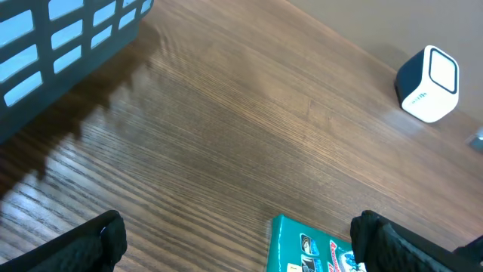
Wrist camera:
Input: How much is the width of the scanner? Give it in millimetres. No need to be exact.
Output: 126
